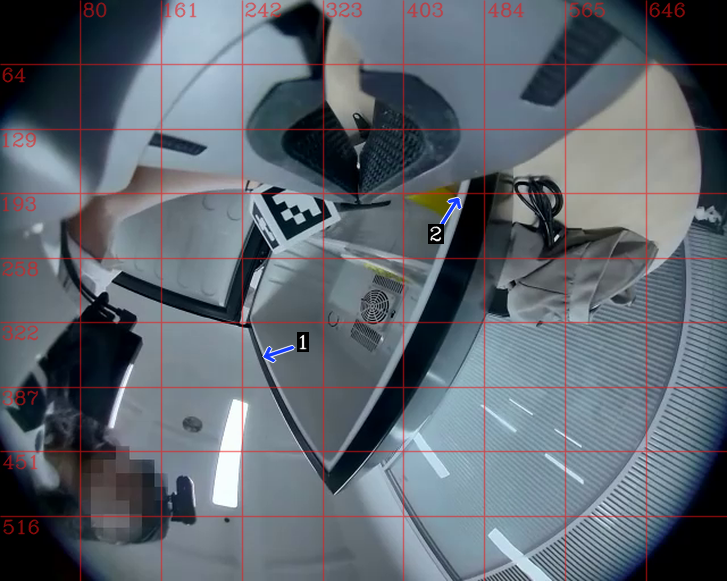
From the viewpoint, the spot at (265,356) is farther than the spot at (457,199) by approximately 153 mm.
